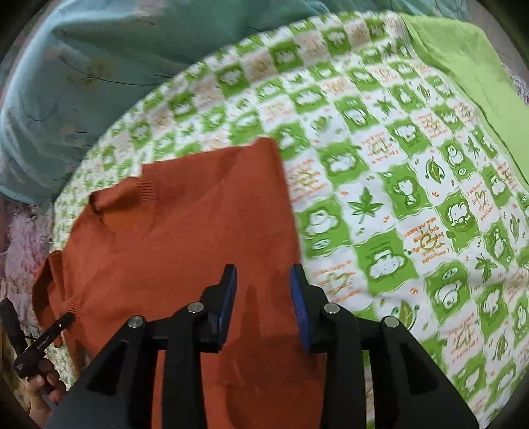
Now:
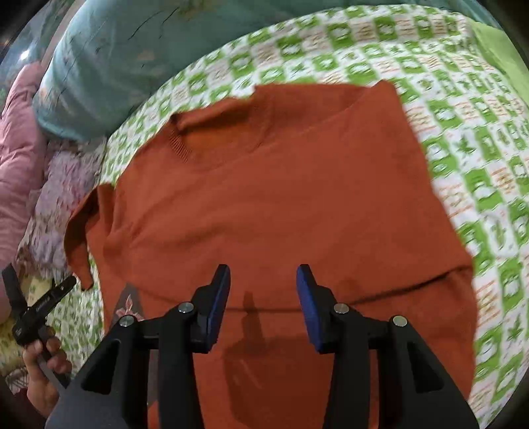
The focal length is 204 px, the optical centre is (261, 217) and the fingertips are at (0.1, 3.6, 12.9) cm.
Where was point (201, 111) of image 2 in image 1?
[108, 191]
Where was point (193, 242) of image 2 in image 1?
[121, 316]
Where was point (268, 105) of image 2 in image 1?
[153, 186]
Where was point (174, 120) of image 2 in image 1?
[91, 201]
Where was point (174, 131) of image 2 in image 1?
[93, 210]
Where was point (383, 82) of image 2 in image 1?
[259, 139]
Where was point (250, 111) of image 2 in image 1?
[141, 194]
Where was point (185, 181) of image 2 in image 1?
[108, 259]
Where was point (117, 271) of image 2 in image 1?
[75, 335]
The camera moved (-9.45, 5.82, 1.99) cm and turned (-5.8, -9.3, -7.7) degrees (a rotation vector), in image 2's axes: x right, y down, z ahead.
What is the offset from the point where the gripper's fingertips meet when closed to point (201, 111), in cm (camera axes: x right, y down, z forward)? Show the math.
Same point in image 1: (108, 191)
Lens distortion: too large to triangulate
Estimated depth ≈ 24.9 cm
Right of the camera ≈ -8.5 cm
Down from the camera ≈ -15.0 cm
From the fingertips = (right, down, depth) - fingertips = (-8.5, -15.0, 24.9) - (0.1, 3.6, 12.9) = (-8.6, -18.6, 12.0) cm
Would closing now pinch that exact spot? no
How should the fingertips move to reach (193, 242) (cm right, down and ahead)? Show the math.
Same point in image 1: (121, 316)
Lens distortion: too large to triangulate
Estimated depth ≈ 20.7 cm
Right of the camera ≈ -7.2 cm
Down from the camera ≈ 2.6 cm
From the fingertips = (right, down, depth) - fingertips = (-7.2, 2.6, 20.7) - (0.1, 3.6, 12.9) = (-7.3, -1.0, 7.8) cm
Would closing now pinch that exact spot? no
